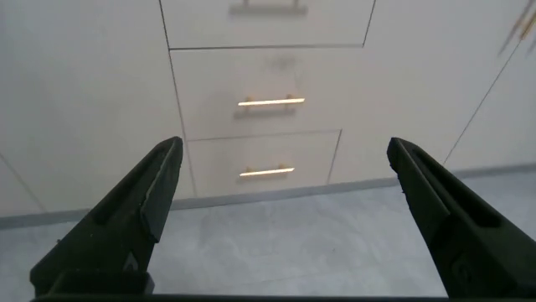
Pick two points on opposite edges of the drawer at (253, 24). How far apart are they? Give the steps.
Physical size ≈ 40.5 cm
Edges: (166, 24), (368, 24)
Size in the image = 368 - 166 = 202 px
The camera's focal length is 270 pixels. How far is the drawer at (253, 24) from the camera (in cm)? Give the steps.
Depth = focal length · physical size / size in the image = 270 · 40.5 / 202 = 54.1 cm
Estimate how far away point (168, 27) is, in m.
0.50
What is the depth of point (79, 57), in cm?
50.6
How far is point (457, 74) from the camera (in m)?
0.70
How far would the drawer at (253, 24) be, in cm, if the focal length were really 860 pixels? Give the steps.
Depth = focal length · physical size / size in the image = 860 · 40.5 / 202 = 172.4 cm
